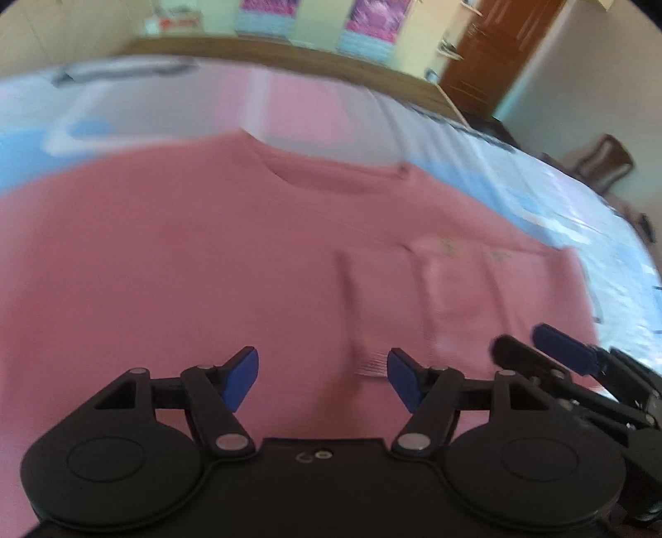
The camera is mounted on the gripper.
In this picture, how far from the camera is pixel (134,254) in cm?

Roughly 16.1 centimetres from the viewpoint.

In this picture, how far from the camera is pixel (425,313) in cm?

Roughly 19.8 centimetres from the viewpoint.

In this picture, how far from the camera is pixel (335,413) in cm?

Roughly 15.0 centimetres from the viewpoint.

In this picture, how far from the camera is pixel (468,166) in cm?

Roughly 33.3 centimetres from the viewpoint.

